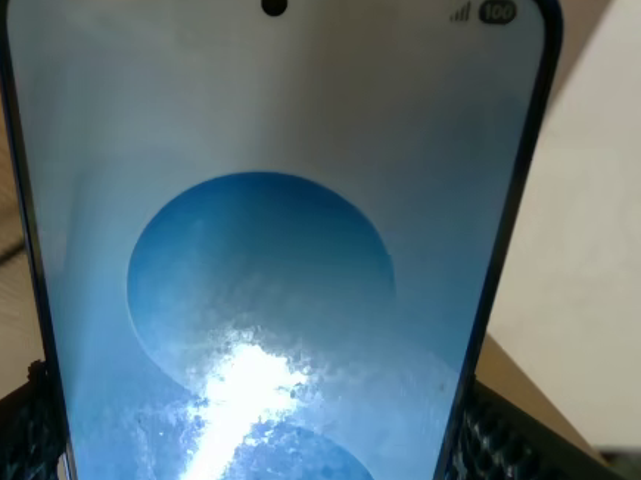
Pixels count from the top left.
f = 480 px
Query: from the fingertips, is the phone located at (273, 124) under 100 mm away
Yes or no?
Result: yes
